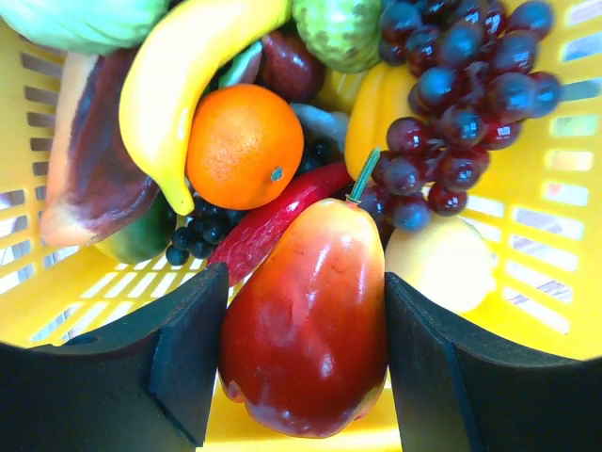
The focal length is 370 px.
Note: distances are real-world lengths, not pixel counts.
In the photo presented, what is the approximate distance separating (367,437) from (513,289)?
0.120 meters

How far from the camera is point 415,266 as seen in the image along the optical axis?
0.199m

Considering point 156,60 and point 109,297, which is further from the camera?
point 109,297

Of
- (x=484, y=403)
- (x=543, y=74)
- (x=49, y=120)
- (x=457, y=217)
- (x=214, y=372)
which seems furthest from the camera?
(x=49, y=120)

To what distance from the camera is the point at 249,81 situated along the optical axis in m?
0.248

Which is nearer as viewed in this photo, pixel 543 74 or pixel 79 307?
pixel 543 74

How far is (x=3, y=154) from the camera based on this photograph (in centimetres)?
19.6

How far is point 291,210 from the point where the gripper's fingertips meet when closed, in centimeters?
9.9

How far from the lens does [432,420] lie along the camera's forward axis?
0.087 metres

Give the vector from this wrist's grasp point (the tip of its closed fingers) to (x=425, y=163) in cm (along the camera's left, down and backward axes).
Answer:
(-5.9, -5.1, -3.1)

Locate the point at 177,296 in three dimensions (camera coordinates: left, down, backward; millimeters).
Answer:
(37, 19, -106)

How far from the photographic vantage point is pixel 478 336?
0.081 m

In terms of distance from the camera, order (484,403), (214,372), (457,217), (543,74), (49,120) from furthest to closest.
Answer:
1. (49,120)
2. (457,217)
3. (543,74)
4. (214,372)
5. (484,403)

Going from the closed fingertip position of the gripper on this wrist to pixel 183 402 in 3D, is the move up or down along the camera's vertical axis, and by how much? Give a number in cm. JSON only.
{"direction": "down", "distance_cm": 2.7}

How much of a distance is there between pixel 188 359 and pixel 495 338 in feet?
0.251

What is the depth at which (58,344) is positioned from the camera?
0.651ft

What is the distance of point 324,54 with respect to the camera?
22.5 centimetres

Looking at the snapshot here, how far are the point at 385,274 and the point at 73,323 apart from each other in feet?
0.616

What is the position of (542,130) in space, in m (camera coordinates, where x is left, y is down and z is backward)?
(-0.117, -0.049, -0.181)

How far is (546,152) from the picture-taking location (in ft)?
0.588

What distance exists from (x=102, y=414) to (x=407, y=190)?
0.501 ft

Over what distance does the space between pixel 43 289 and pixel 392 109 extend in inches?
9.27

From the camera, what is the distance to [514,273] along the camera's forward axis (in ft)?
0.660

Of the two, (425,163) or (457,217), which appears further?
(457,217)

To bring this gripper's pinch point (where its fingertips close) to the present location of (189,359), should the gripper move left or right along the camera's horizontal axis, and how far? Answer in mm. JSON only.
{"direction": "left", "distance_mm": 31}

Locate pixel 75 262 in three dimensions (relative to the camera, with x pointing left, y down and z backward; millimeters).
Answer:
(163, 23, -256)
